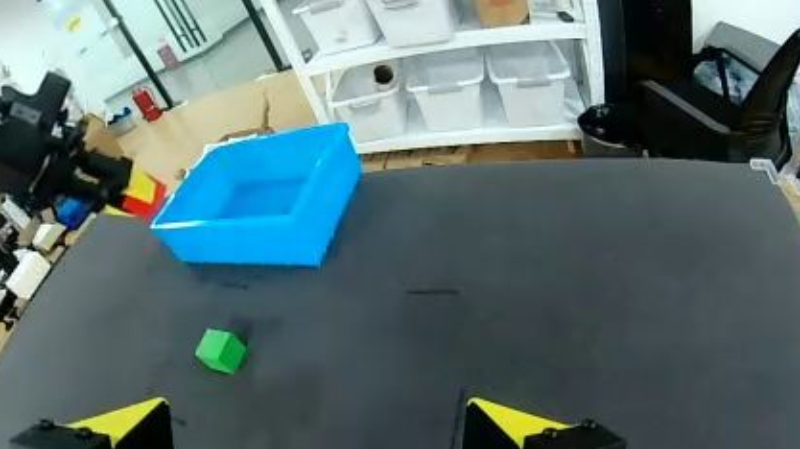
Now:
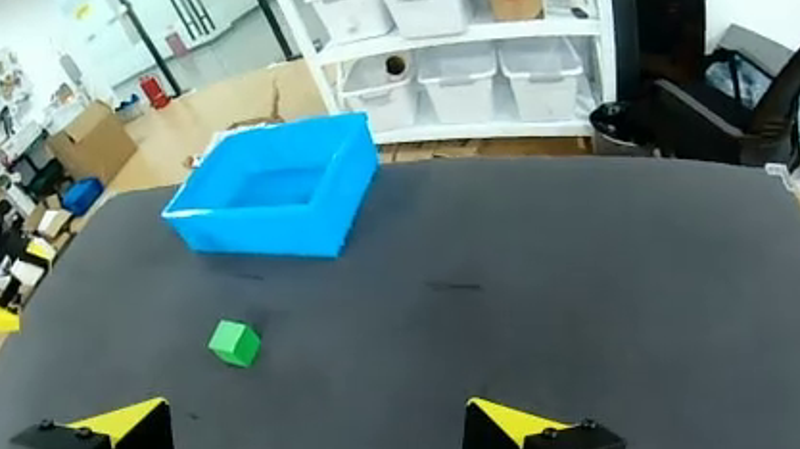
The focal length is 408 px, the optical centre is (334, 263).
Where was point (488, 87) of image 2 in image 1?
[476, 93]
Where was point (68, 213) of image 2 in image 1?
[62, 227]
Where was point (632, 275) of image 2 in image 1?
[617, 274]
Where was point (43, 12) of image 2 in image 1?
[35, 25]
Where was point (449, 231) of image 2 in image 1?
[434, 236]
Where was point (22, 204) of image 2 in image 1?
[16, 218]
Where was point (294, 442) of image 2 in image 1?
[282, 448]
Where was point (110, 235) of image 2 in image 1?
[102, 248]
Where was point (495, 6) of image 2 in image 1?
[481, 13]
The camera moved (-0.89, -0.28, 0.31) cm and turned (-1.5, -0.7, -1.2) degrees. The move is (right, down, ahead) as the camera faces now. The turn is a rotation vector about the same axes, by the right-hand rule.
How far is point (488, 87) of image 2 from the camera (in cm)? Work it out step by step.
In image 1: (476, 93)
Lens distortion: too large to triangulate
Depth ≈ 129.5 cm
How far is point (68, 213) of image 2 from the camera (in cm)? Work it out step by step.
In image 1: (62, 227)
Lens distortion: too large to triangulate
Depth ≈ 293.6 cm
